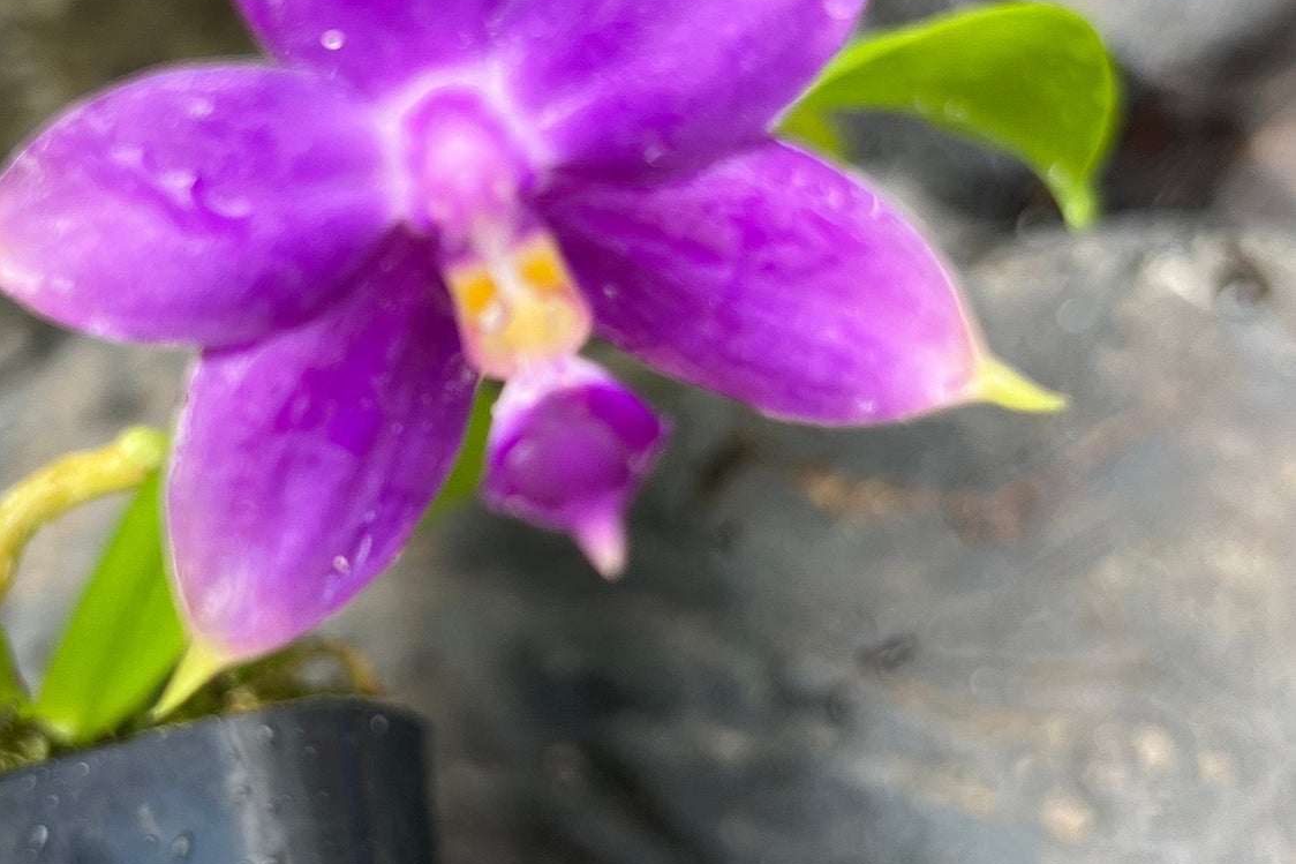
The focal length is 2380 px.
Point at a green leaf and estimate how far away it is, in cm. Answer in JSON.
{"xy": [987, 89], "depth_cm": 13.9}
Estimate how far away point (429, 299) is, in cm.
13.3
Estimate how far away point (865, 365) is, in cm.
12.8
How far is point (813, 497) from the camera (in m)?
0.175
